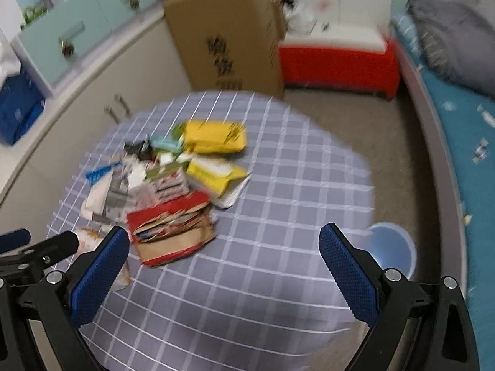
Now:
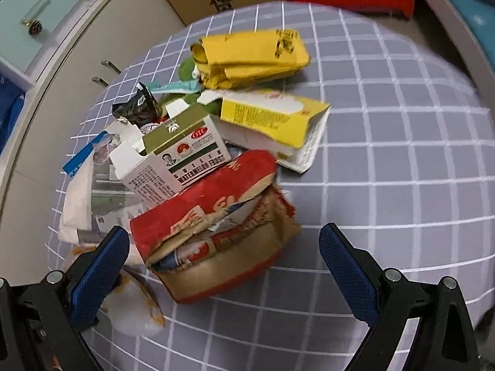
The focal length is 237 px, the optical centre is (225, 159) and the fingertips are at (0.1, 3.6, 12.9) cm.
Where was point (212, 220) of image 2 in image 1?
[170, 218]
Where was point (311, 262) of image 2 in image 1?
[219, 255]
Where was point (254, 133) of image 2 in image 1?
[201, 183]
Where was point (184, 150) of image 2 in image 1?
[164, 184]
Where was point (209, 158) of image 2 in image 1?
[176, 190]
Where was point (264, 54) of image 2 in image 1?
[219, 139]
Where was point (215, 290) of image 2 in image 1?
[165, 259]
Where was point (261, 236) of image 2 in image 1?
[193, 233]
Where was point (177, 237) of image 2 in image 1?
[152, 223]
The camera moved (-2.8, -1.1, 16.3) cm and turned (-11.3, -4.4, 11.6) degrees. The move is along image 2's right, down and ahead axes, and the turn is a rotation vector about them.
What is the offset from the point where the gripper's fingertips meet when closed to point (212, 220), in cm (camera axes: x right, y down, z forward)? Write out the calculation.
In image 1: (170, 218)
Lens distortion: too large to triangulate
Depth by eye ~ 15.5 cm
Right of the camera = (x - centre x) * depth / focal length = (212 - 225) * 15.5 / 237 = -0.9 cm
Down from the camera = (y - centre y) * depth / focal length = (220 - 159) * 15.5 / 237 = 4.0 cm
From the fingertips = (right, down, depth) - fingertips = (-0.9, 4.0, 15.5) - (0.1, 3.6, 12.9) = (-1.0, 0.4, 2.6) cm
Is that point where the fingertips would close? no
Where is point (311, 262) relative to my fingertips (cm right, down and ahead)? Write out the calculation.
In image 1: (219, 255)
Lens distortion: too large to triangulate
Depth by eye ~ 15.6 cm
Right of the camera ~ 6.4 cm
Down from the camera ~ 7.6 cm
From the fingertips = (right, down, depth) - fingertips = (6.4, 7.6, 15.6) - (0.1, 3.6, 12.9) = (6.3, 4.0, 2.7) cm
Is that point where the fingertips would close? no
